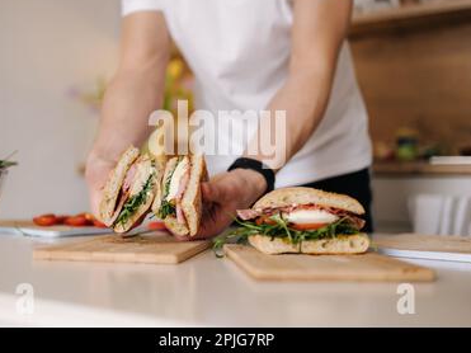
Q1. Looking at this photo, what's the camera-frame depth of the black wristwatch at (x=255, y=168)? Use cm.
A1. 94.8 centimeters

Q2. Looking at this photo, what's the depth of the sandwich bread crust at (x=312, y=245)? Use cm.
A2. 80.1 centimeters

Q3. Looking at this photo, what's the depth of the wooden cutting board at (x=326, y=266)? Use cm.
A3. 71.1 centimeters

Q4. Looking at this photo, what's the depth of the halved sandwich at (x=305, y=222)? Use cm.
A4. 82.2 centimeters

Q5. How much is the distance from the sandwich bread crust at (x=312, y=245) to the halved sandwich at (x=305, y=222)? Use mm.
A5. 30 millimeters

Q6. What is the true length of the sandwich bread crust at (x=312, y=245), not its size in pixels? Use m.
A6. 0.119 meters

